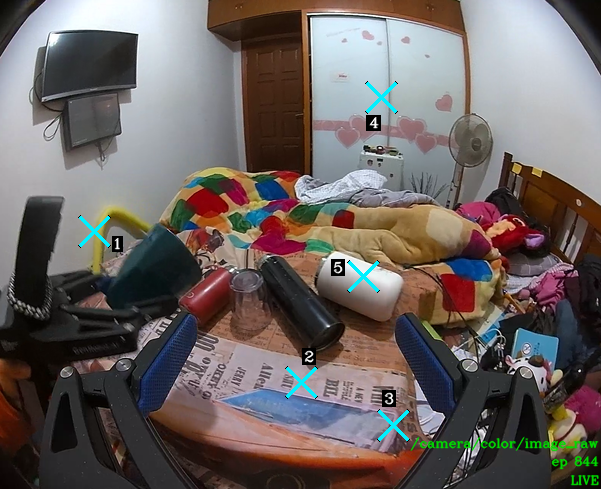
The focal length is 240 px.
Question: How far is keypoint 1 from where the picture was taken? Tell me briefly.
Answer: Looks like 100.0 cm.

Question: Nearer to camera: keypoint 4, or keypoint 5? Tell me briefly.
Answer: Keypoint 5, I think.

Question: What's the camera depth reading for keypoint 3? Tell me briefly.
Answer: It's roughly 21.7 cm from the lens.

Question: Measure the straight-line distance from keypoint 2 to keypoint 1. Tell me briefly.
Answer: Best guess: 144.1 cm.

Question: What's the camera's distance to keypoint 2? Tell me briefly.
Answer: 28.5 cm.

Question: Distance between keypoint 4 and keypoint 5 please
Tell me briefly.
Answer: It's about 200.9 cm.

